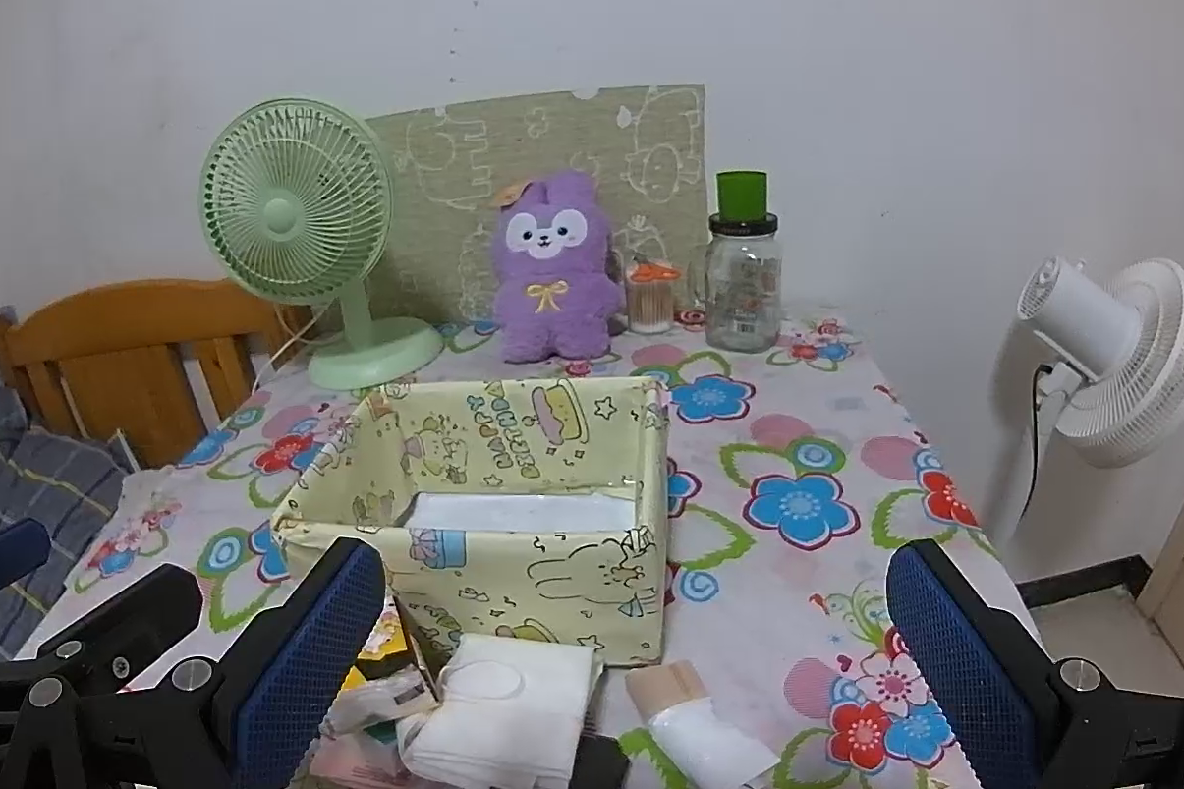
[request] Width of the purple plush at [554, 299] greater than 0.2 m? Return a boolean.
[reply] False
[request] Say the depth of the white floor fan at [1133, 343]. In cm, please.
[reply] 54.6 cm
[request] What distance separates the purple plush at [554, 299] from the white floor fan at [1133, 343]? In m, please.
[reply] 0.689 m
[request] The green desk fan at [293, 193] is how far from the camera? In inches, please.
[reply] 19.0 in
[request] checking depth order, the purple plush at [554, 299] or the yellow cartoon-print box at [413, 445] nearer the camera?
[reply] The yellow cartoon-print box
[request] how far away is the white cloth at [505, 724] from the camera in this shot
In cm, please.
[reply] 20.9 cm
